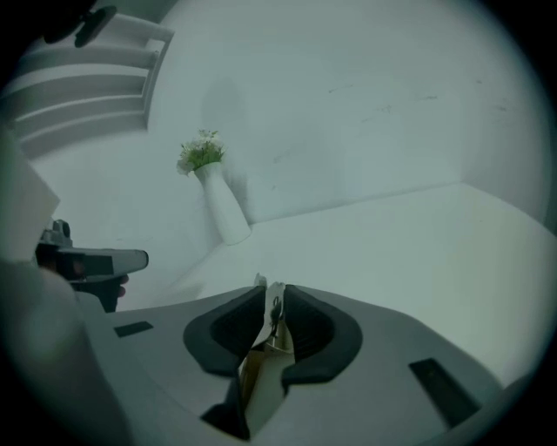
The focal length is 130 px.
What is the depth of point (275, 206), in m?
0.453
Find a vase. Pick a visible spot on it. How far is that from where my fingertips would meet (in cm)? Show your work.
Where the fingertips would meet: at (270, 282), depth ≈ 10.7 cm
Vase: at (227, 212), depth ≈ 35.5 cm
Ahead = object depth − fingertip depth = 35.5 − 10.7 = 24.8 cm
Right of the fingertips ≈ -13.7 cm
Down from the fingertips ≈ -7.5 cm
Straight-line distance = √(ahead² + right² + down²) = √(24.8² + (-13.7)² + (-7.5)²) = 29.3 cm
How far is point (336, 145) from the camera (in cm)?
31.3
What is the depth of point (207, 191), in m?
0.337
